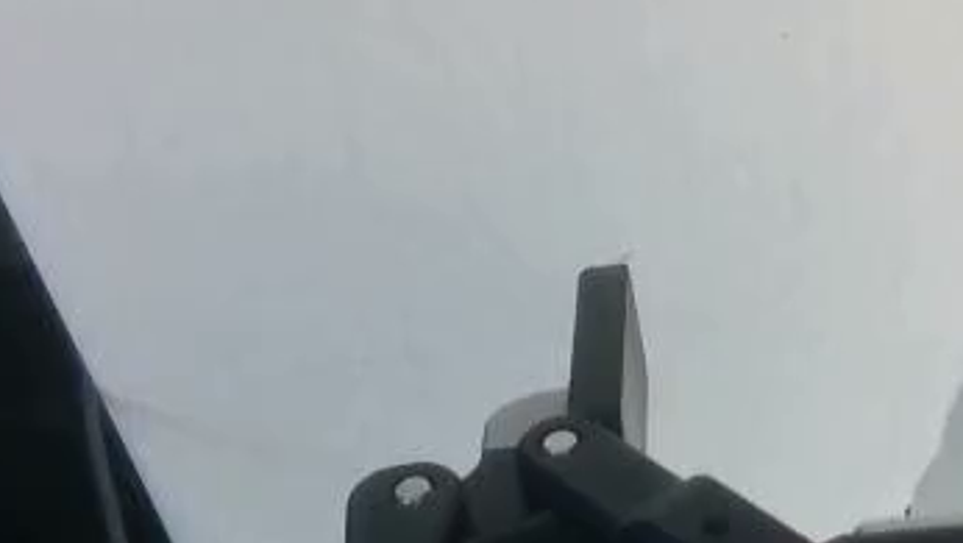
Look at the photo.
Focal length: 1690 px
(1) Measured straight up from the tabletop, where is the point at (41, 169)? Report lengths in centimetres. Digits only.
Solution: 0.0
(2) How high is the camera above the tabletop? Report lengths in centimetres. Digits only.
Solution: 51.9
